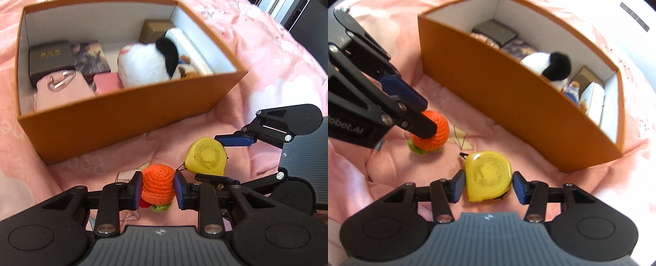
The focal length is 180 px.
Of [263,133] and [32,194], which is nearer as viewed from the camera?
[32,194]

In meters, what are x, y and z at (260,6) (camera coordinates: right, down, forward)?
(1.841, -2.374, 2.423)

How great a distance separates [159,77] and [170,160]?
116 millimetres

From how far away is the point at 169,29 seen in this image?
1.036ft

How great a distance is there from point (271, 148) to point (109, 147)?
24.4cm

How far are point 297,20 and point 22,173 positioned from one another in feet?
7.794

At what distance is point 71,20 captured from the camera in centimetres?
23.0

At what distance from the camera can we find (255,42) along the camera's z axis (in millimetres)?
371

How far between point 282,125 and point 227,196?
0.398ft

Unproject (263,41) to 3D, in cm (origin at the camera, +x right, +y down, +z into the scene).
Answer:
(25.6, -23.5, 37.2)

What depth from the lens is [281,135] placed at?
0.152 m

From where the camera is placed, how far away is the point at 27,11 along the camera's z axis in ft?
0.536

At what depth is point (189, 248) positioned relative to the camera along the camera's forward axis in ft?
0.167

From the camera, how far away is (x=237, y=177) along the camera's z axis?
25.1cm

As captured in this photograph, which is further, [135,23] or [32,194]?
[135,23]

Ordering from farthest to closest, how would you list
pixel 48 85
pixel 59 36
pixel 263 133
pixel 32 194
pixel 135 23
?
pixel 135 23 → pixel 59 36 → pixel 48 85 → pixel 263 133 → pixel 32 194

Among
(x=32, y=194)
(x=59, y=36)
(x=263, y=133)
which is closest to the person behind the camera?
(x=32, y=194)

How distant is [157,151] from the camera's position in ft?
0.847

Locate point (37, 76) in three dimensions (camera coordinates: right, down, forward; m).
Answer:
(-0.184, -0.083, 0.208)

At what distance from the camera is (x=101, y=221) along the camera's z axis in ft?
0.208

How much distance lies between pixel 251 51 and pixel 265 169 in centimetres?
23.6

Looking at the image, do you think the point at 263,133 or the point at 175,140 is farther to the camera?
the point at 175,140

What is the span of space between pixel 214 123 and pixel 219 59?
0.366ft
